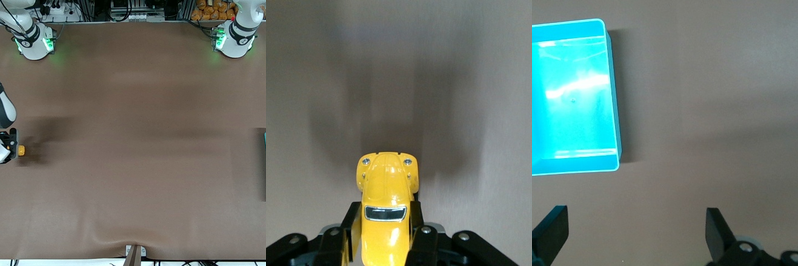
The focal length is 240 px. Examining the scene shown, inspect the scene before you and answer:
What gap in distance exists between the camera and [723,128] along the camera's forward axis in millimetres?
608

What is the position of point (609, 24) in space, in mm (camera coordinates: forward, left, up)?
(555, 133, 261)

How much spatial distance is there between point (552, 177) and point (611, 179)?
161mm

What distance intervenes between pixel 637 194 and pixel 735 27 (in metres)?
0.49

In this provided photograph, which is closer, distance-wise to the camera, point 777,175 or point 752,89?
point 752,89

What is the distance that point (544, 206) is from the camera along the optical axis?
0.63 meters

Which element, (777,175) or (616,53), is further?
(777,175)

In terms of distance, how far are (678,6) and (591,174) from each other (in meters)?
0.47

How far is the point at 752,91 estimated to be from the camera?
59.4 cm

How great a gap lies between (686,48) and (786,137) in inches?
13.37

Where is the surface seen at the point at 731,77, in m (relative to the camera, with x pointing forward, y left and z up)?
(0.586, -0.163, 0.136)

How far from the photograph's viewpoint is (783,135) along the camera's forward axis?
2.020ft

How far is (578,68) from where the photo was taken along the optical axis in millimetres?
570

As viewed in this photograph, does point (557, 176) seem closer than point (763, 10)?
No

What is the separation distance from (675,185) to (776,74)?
376 mm

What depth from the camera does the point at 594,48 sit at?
564mm

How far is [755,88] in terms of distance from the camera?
1.945ft

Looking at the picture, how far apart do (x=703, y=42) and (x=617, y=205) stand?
1.566ft

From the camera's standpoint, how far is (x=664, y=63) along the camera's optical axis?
1.888ft

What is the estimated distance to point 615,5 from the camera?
0.55m

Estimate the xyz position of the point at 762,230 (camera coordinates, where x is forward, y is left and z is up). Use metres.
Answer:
(0.662, -0.269, -0.270)
